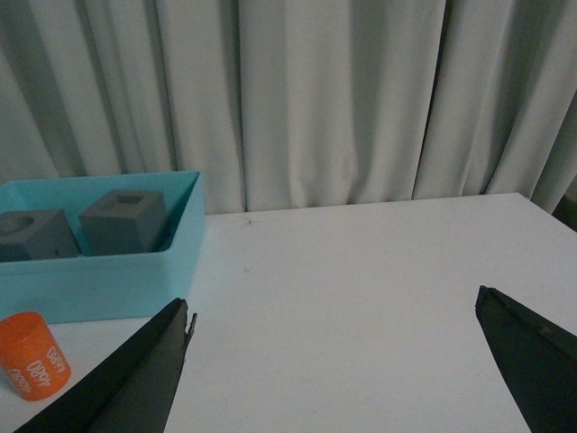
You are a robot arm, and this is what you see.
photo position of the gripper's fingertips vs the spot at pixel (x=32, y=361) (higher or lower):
higher
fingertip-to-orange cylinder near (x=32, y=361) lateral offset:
26 centimetres left
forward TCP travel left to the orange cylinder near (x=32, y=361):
15 centimetres
